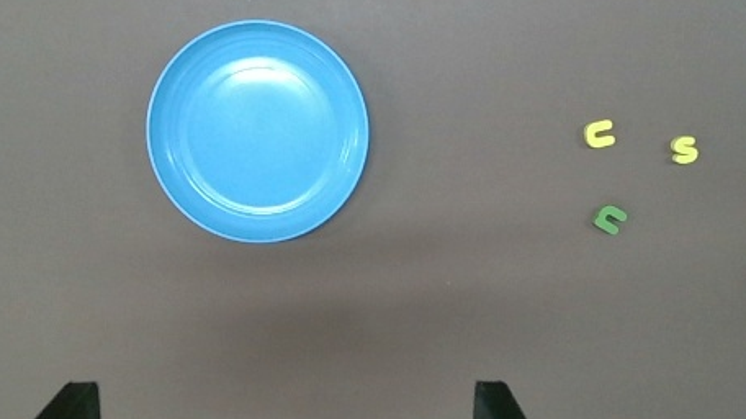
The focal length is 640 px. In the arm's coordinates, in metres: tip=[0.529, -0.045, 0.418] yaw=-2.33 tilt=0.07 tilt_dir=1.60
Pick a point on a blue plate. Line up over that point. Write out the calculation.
Blue plate: at (256, 123)
Spot straight below the gripper: (339, 162)
Gap right in the picture ≈ -0.076 m
Gap up in the picture ≈ 0.037 m
Picture right, in the arm's axes = (cos(yaw), sin(yaw)) = (cos(-2.33), sin(-2.33)) = (-0.688, -0.725)
Picture up, in the arm's axes = (-sin(yaw), cos(yaw)) = (0.725, -0.688)
Move = gap right × picture right + gap up × picture up = -0.076 × (-0.688, -0.725) + 0.037 × (0.725, -0.688) = (0.079, 0.030) m
New position = tip + move = (0.529, -0.045) + (0.079, 0.030) = (0.608, -0.015) m
Length of the move = √(0.079² + 0.030²) = 0.085 m
Lined up before moving (within 0.02 m)? 0.085 ≥ 0.02, so no
